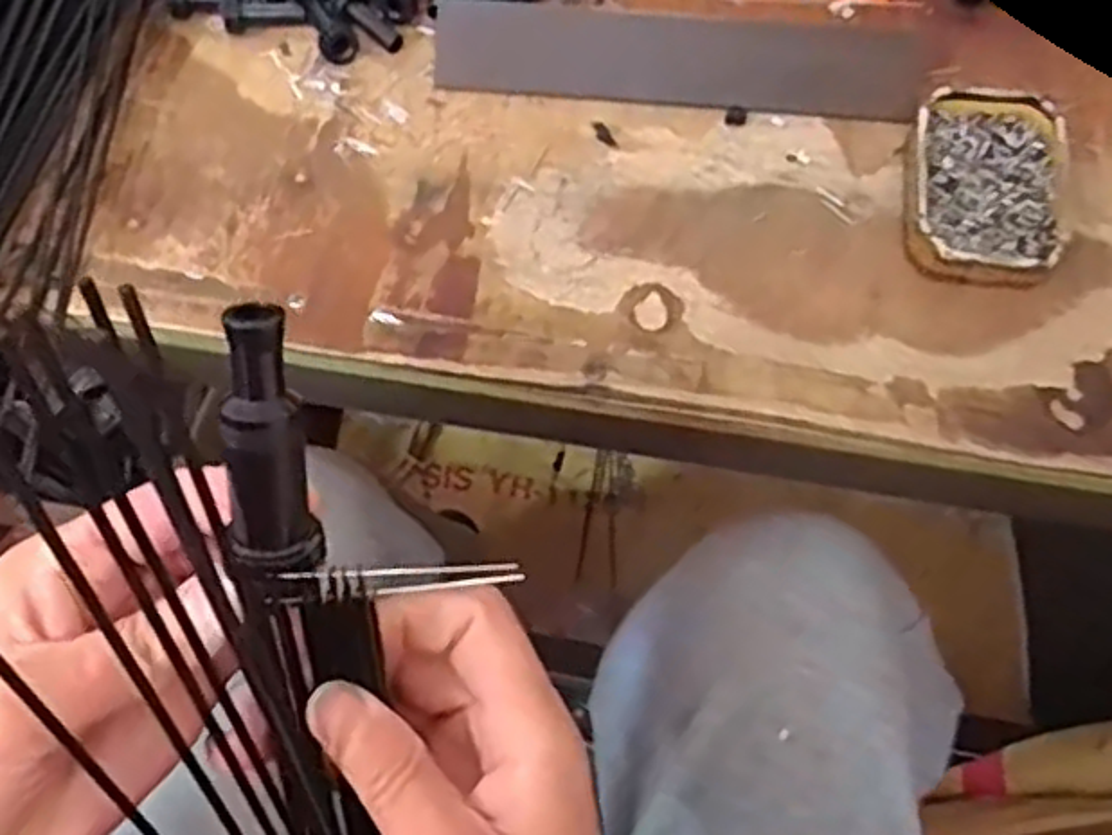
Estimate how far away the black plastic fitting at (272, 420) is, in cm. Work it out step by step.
Edge pixels: (253, 301), (282, 571)
True size ~ 6.3 cm
Size in pixels = sqrt((282 - 253)**2 + (571 - 301)**2) = 272 px
Focal length ~ 1020 px
Depth = focal length * true size / size in pixels = 1020 * 6.3 / 272 = 23.6 cm
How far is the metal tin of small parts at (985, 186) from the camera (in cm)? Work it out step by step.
Edge pixels: (985, 89), (985, 284)
True size ~ 8.4 cm
Size in pixels = 284 - 89 = 195 px
Depth = focal length * true size / size in pixels = 1020 * 8.4 / 195 = 43.9 cm
